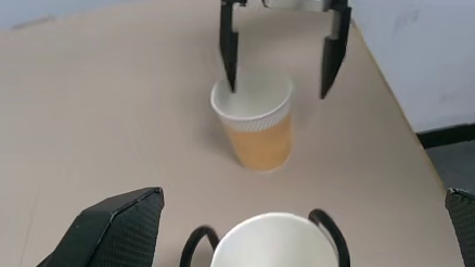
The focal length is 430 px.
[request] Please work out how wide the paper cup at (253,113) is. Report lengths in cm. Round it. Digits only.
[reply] 6
